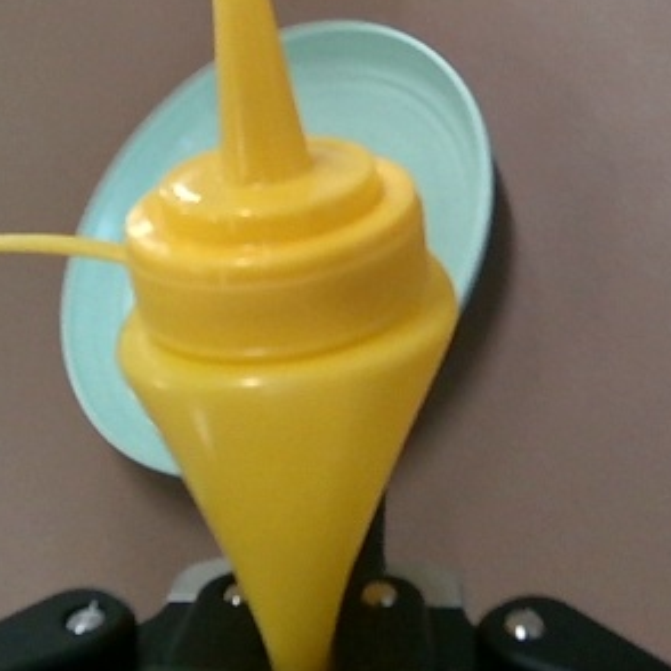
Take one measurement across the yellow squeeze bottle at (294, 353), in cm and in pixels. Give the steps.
Real size ≈ 3.8 cm
Opposite edges: (135, 305), (426, 393)
Size in pixels = √((426 − 135)² + (393 − 305)²) = 304 px
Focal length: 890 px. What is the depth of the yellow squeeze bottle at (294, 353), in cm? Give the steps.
Depth = focal length × real size / size in pixels = 890 × 3.8 / 304 = 11.1 cm
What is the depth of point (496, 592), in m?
0.27
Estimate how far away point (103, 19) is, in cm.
52.3
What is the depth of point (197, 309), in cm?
10.2
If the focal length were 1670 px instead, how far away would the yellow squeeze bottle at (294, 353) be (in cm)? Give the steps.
Depth = focal length × real size / size in pixels = 1670 × 3.8 / 304 = 20.9 cm
